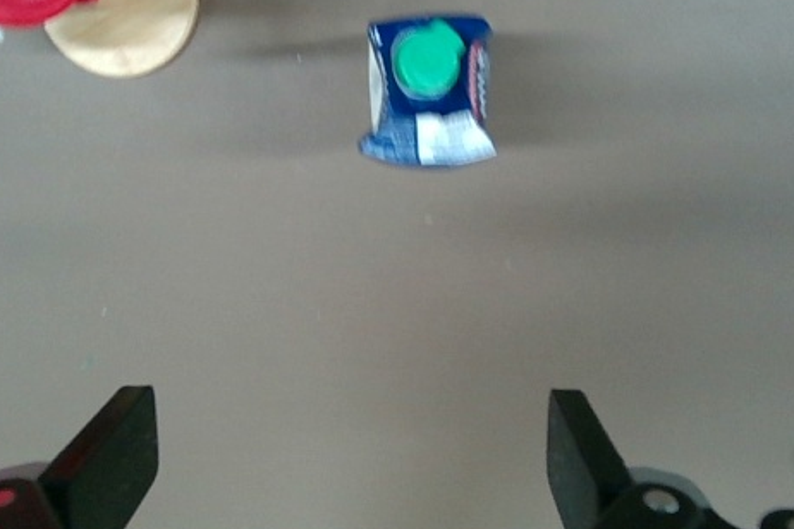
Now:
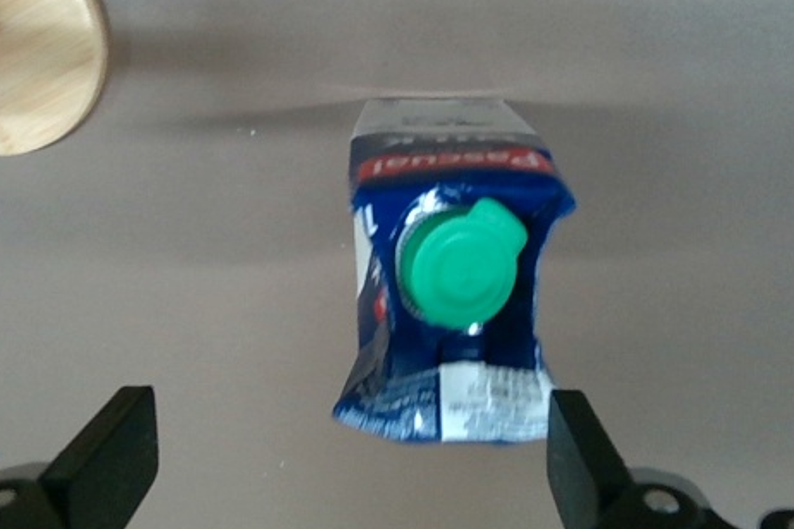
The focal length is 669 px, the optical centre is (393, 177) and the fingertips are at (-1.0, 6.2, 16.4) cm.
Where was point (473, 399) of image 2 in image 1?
[437, 142]
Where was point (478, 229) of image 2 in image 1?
[435, 39]
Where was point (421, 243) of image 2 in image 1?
[404, 47]
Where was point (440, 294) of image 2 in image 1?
[416, 77]
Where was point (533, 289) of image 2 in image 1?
[469, 78]
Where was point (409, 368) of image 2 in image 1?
[400, 120]
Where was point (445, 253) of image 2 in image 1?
[418, 53]
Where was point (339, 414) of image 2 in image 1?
[361, 147]
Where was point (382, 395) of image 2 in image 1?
[384, 132]
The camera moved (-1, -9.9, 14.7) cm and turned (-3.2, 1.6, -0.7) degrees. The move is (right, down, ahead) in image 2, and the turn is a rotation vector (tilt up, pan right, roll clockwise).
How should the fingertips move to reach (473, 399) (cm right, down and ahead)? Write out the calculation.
Match in image 1: (437, 142)
Lens distortion: small
Without the rotation = (437, 142) rotated by (3.2, -1.6, 0.7) degrees = (419, 105)
Shift in y = 105 - 399 = -294 px
Pixels from centre = 105 - 177 = -72 px
Depth = (focal length * move down - pixels from centre * move ahead) / shift = (669 * (-9.9) - (-72) * 14.7) / (-294) = (-6623.1 - (-1058.4)) / (-294) = -5564.7 / (-294) = 18.9 cm
Right of the camera = (x - centre x) * depth / focal length = (473 - 393) * 18.9 / 669 = 2.3 cm
Down from the camera = (y - centre y) * depth / focal length = (399 - 177) * 18.9 / 669 = 6.3 cm
From the fingertips = (right, down, depth) - fingertips = (2.3, 6.3, 18.9) - (-1.0, 6.2, 16.4) = (3.3, 0.1, 2.5) cm
Between the fingers? no
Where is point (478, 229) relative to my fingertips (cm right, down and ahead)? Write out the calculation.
Match in image 1: (435, 39)
Lens distortion: small
Without the rotation = (435, 39) rotated by (3.2, -1.6, 0.7) degrees = (419, 0)
Shift in y = 0 - 229 = -229 px
Pixels from centre = 0 - 177 = -177 px
Depth = (focal length * move down - pixels from centre * move ahead) / shift = (669 * (-9.9) - (-177) * 14.7) / (-229) = (-6623.1 - (-2601.9)) / (-229) = -4021.2 / (-229) = 17.6 cm
Right of the camera = (x - centre x) * depth / focal length = (478 - 393) * 17.6 / 669 = 2.2 cm
Down from the camera = (y - centre y) * depth / focal length = (229 - 177) * 17.6 / 669 = 1.4 cm
From the fingertips = (right, down, depth) - fingertips = (2.2, 1.4, 17.6) - (-1.0, 6.2, 16.4) = (3.2, -4.8, 1.2) cm
Between the fingers? no
